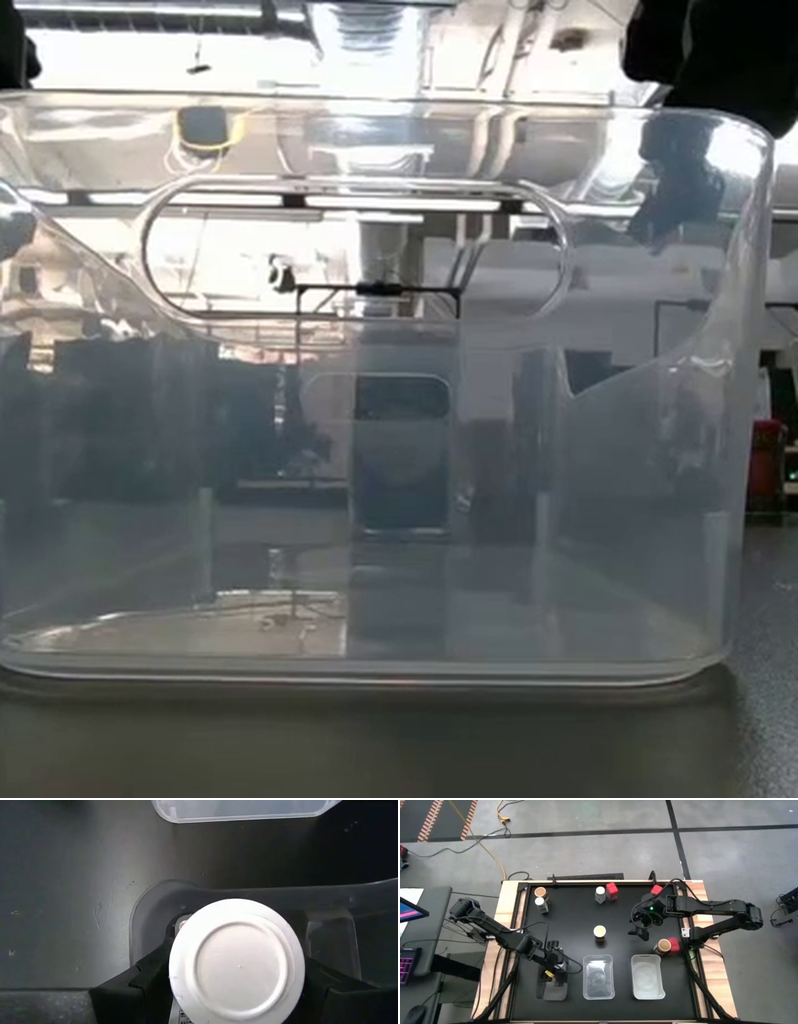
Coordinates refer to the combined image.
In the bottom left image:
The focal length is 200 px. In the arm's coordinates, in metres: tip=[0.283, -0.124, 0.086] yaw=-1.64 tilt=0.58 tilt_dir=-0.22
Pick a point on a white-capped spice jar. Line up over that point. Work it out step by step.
White-capped spice jar: at (237, 968)
Going straight down, the gripper lands at: (219, 949)
Error right in the image ≈ -0.002 m
Error up in the image ≈ -0.008 m
Image right, in the arm's axes = (cos(yaw), sin(yaw)) = (cos(-1.64), sin(-1.64)) = (-0.069, -0.998)
Image up, in the arm's axes = (-sin(yaw), cos(yaw)) = (0.998, -0.069)
Move = error right × image right + error up × image up = -0.002 × (-0.069, -0.998) + (-0.008) × (0.998, -0.069) = (-0.008, 0.003) m
Goal = tip + move = (0.283, -0.124) + (-0.008, 0.003) = (0.275, -0.121) m
Length of the move = √((-0.008)² + 0.003²) = 0.009 m
Lined up already (within 0.02 m)? 0.009 < 0.02, so yes
